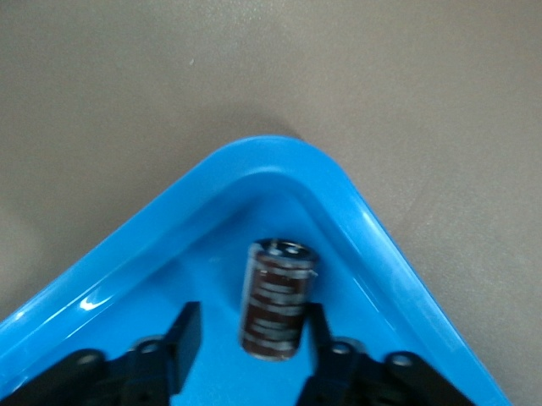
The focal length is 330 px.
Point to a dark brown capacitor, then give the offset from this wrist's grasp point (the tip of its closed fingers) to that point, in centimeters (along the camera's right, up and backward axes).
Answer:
[276, 296], offset (1.1, 2.7, 3.6)

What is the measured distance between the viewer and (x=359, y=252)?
125 millimetres

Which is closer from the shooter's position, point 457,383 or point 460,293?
point 457,383

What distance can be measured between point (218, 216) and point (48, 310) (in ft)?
0.280

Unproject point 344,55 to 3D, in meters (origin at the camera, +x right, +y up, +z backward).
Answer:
(0.030, 0.065, -0.140)

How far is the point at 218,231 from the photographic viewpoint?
0.514 feet

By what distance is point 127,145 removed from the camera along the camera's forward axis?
15.8cm

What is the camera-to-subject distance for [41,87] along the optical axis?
15.7 cm

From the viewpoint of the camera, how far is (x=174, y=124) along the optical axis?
0.505 feet

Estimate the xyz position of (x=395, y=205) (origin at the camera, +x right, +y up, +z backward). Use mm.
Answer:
(56, 0, -151)

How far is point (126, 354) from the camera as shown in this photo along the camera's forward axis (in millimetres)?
117

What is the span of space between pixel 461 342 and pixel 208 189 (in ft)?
0.377

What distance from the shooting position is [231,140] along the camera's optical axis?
0.501 feet

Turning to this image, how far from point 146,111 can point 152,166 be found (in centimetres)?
2.6

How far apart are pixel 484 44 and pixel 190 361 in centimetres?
18.3

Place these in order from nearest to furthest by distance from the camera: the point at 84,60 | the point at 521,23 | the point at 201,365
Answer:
the point at 521,23, the point at 84,60, the point at 201,365

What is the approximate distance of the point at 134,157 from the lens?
0.159 meters

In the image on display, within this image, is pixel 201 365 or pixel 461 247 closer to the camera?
pixel 461 247
